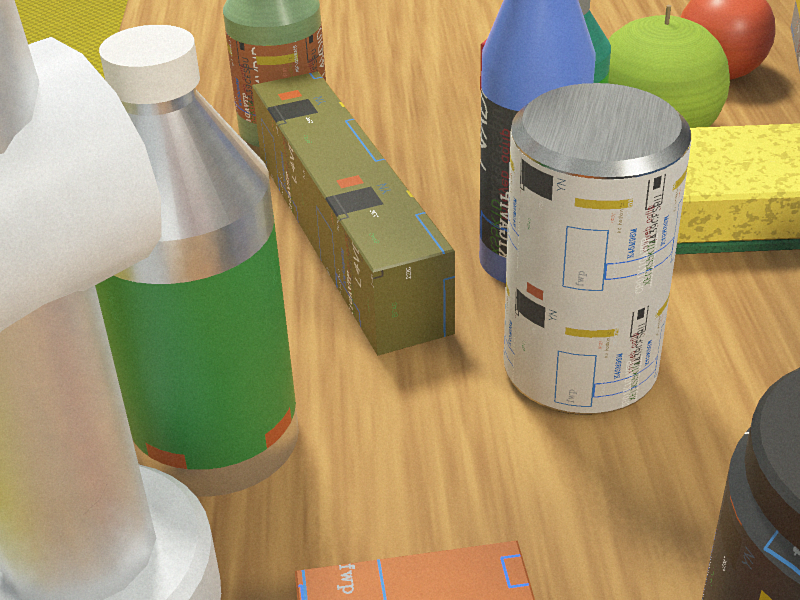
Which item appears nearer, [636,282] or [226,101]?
[636,282]

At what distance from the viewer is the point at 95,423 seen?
33.4cm

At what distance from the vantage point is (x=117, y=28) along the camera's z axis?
2.838 m

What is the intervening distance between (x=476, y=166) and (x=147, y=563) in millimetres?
326

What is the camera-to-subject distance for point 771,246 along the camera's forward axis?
0.562 meters

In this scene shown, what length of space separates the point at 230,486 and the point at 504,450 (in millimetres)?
109

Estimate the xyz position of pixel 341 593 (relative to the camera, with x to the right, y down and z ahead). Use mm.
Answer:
(-19, 95, 374)

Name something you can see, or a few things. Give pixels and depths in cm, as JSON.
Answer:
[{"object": "ball", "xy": [737, 30], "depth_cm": 66.5}, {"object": "bottle", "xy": [198, 284], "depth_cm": 38.8}]

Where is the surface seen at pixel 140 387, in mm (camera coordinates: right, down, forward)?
(-94, 32, 421)

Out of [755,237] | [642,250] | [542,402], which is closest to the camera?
[642,250]

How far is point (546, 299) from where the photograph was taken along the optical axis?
445 mm

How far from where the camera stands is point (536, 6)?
0.472 m

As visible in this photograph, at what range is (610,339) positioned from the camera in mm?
449

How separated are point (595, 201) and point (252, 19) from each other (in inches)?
10.78

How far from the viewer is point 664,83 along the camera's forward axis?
0.599 metres

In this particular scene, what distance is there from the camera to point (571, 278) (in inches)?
17.04

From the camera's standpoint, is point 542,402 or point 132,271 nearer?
point 132,271

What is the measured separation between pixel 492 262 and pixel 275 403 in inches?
6.03
